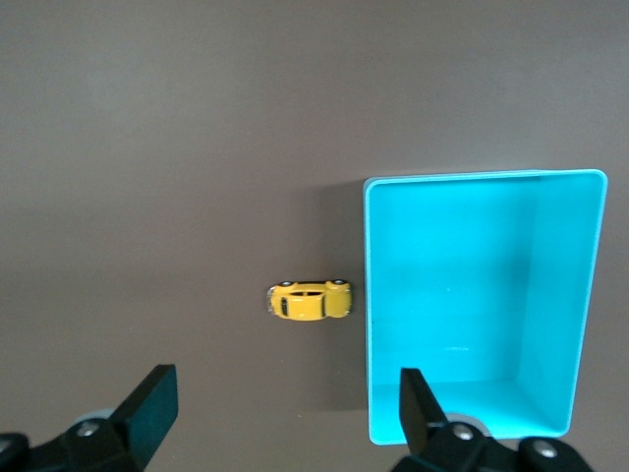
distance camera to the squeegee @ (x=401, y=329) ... Squeegee not found
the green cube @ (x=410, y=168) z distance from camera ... No green cube in this image
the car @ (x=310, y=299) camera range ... 47.5 cm
